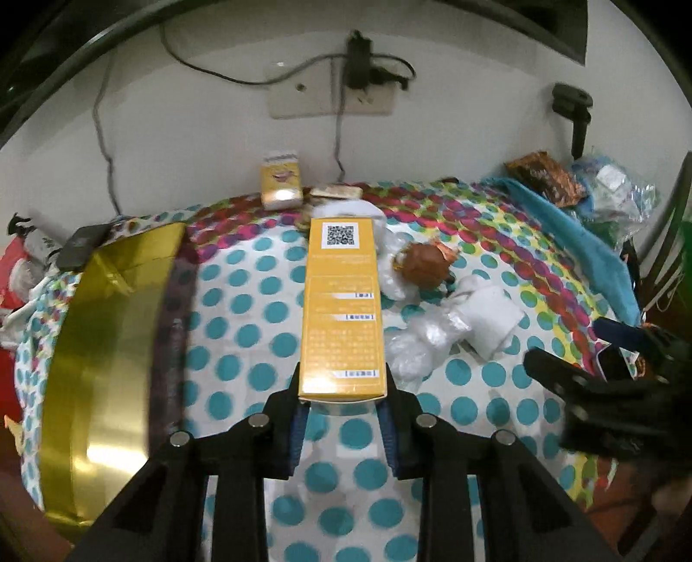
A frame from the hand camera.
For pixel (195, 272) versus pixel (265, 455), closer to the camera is pixel (265, 455).
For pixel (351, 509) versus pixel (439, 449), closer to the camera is pixel (439, 449).
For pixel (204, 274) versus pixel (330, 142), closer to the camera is pixel (204, 274).
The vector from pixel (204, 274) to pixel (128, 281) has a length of 0.12 metres.
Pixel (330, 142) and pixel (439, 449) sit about 0.38 metres from each other.
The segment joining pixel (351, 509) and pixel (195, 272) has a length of 0.27 metres.
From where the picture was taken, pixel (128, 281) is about 0.26 metres away.
